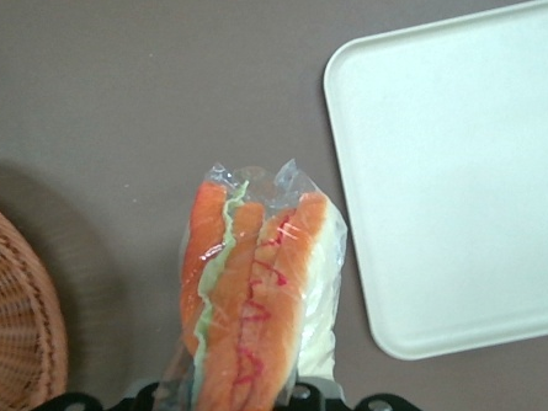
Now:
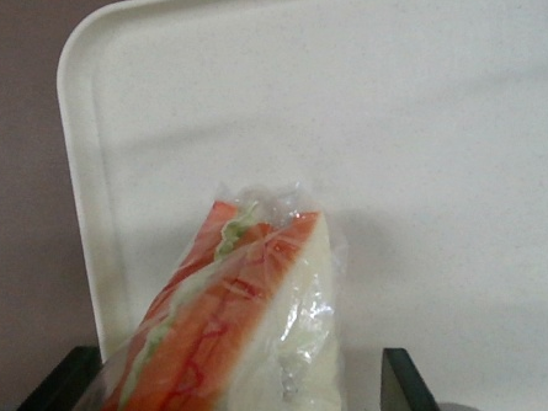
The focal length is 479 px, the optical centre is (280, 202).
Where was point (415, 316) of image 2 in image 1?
[520, 197]
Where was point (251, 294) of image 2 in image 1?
moved
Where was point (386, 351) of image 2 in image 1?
on the gripper
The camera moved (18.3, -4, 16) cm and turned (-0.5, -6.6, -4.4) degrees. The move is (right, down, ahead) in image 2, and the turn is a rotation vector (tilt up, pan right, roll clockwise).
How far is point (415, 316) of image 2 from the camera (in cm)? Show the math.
In image 1: (520, 197)
Lens distortion: small
Corrected for the turn = (520, 197) rotated by (0.5, 6.6, 4.4) degrees = (593, 214)
Parallax in x = 593 − 415 = 178 px
Pixels from centre = 593 − 280 = 313 px
Depth = (focal length × move right − pixels from centre × move ahead) / parallax = (479 × 18.3 − 313 × 16) / 178 = (8765.7 − 5008) / 178 = 3757.7 / 178 = 21.1 cm
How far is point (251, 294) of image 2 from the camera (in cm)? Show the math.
In image 1: it moved, so can't triangulate
Estimated depth ≈ 15.6 cm
